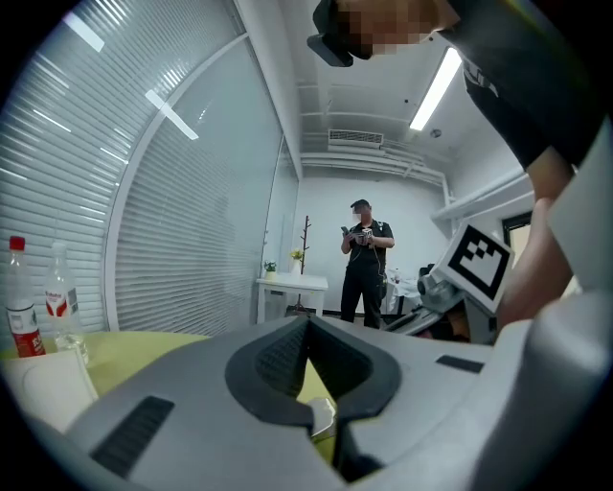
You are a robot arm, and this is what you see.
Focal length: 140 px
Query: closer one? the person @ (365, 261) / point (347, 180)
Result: The person @ (365, 261).
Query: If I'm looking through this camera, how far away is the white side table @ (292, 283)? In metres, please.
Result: 1.17m.
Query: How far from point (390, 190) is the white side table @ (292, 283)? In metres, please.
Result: 2.67m.
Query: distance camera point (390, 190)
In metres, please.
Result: 2.55m.
